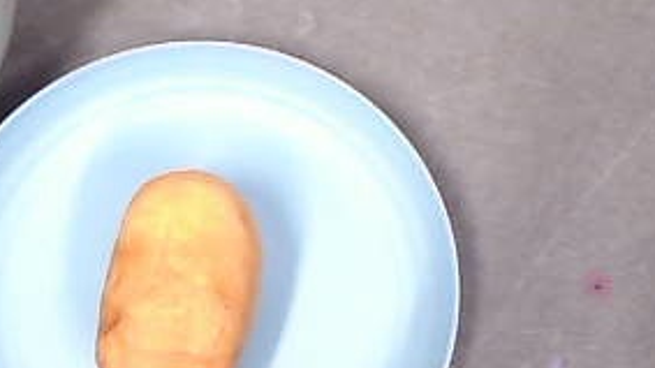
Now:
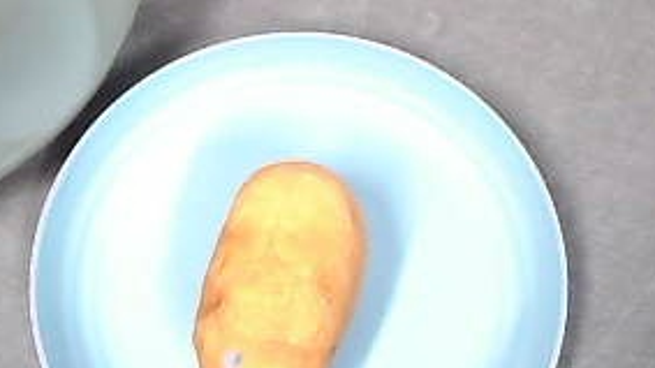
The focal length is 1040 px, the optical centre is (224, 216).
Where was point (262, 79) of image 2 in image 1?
[145, 92]
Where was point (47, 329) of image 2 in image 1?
out of view
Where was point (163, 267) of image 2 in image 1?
[62, 289]
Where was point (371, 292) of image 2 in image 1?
[272, 293]
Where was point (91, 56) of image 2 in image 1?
out of view
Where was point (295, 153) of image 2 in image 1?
[184, 162]
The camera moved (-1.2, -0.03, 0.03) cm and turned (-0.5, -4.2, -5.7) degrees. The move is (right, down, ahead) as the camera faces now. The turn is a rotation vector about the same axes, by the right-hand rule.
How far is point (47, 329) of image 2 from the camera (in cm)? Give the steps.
Same point in image 1: out of view, so can't triangulate
Estimated depth ≈ 39.6 cm
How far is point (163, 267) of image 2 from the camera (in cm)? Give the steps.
Same point in image 1: (62, 289)
Lens distortion: small
Without the rotation = (62, 289) rotated by (0.5, 4.2, 5.7) degrees = (133, 267)
Parallax in x = 133 − 163 = -30 px
Pixels from centre = 133 − 224 = -91 px
Depth = (focal length × move right − pixels from centre × move ahead) / parallax = (1040 × (-1.2) − (-91) × 0.03) / (-30) = (-1248 − (-2.73)) / (-30) = -1245.27 / (-30) = 41.5 cm
